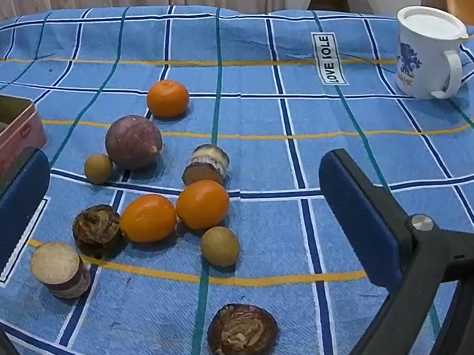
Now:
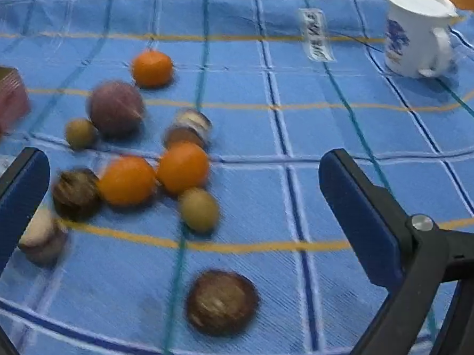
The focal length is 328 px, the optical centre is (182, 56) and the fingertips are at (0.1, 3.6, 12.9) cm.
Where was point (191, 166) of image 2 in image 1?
[210, 201]
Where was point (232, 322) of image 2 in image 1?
[253, 352]
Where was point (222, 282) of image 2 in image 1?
[242, 315]
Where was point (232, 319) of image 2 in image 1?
[252, 349]
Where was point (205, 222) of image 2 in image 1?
[225, 257]
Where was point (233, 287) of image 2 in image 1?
[253, 319]
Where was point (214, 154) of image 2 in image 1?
[232, 188]
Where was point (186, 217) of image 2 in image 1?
[207, 253]
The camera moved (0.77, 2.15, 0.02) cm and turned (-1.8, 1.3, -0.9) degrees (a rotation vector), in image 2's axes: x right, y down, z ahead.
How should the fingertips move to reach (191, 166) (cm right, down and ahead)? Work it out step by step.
In image 1: (210, 201)
Lens distortion: too large to triangulate
Depth ≈ 21.7 cm
Right of the camera ≈ 0.6 cm
Down from the camera ≈ 7.6 cm
Offset = (right, down, depth) − fingertips = (0.6, 7.6, 21.7) − (0.1, 3.6, 12.9) = (0.5, 4.0, 8.8) cm
Between the fingers? no
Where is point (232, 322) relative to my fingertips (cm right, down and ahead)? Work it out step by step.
In image 1: (253, 352)
Lens distortion: too large to triangulate
Depth ≈ 12.0 cm
Right of the camera ≈ 2.4 cm
Down from the camera ≈ 13.1 cm
Offset = (right, down, depth) − fingertips = (2.4, 13.1, 12.0) − (0.1, 3.6, 12.9) = (2.3, 9.5, -0.9) cm
Between the fingers? no
